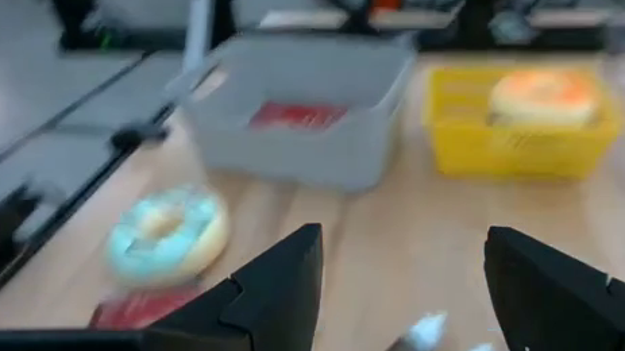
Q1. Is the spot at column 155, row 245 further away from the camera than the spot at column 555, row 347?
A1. yes

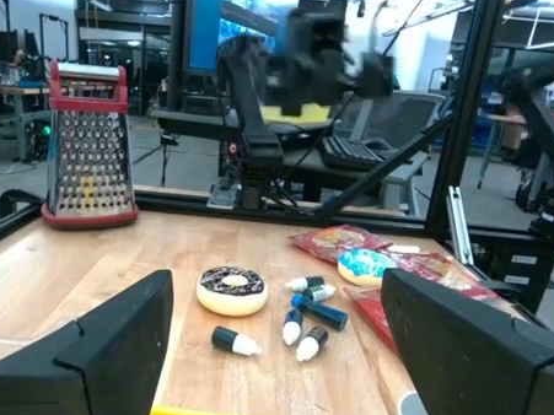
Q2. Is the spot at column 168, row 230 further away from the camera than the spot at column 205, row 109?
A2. no

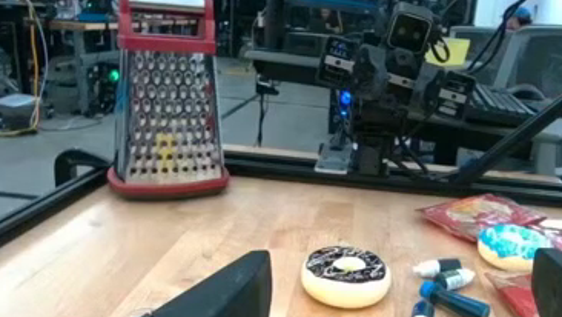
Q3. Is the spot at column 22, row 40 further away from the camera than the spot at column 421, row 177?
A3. yes

